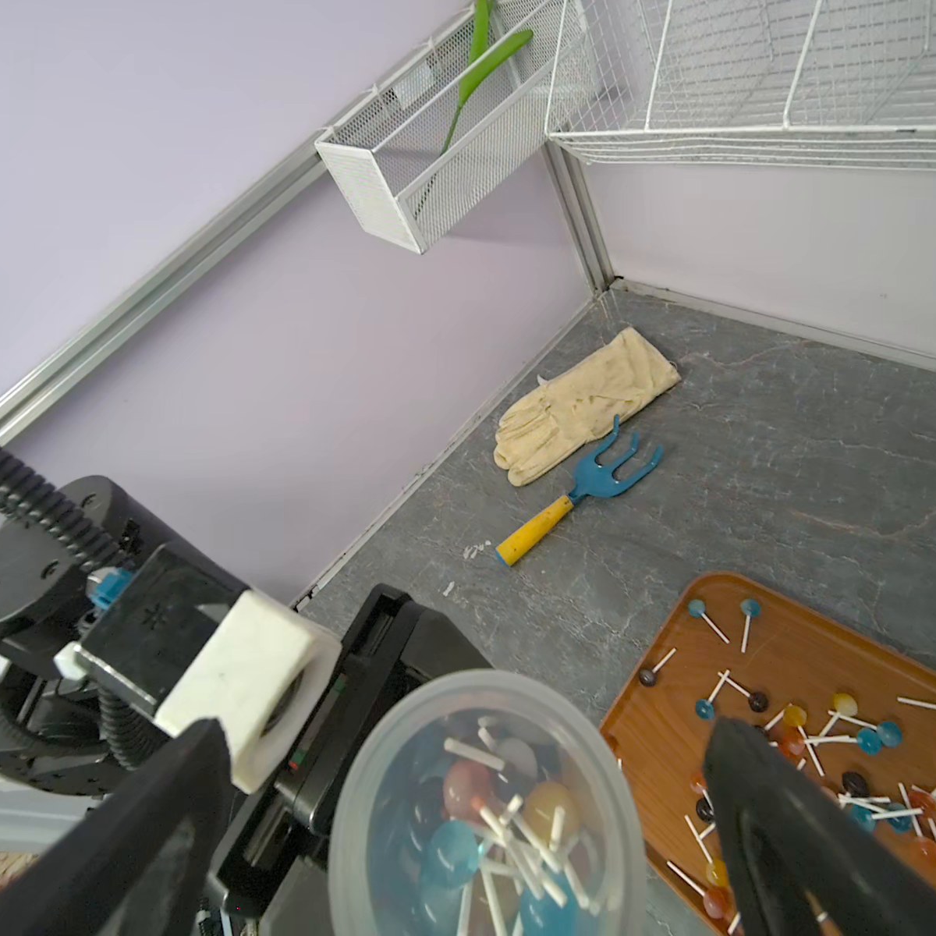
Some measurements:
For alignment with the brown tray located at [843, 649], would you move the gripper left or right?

right

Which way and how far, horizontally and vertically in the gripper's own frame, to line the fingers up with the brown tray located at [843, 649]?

294 mm right / 221 mm down

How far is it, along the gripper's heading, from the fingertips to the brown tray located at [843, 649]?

243 mm

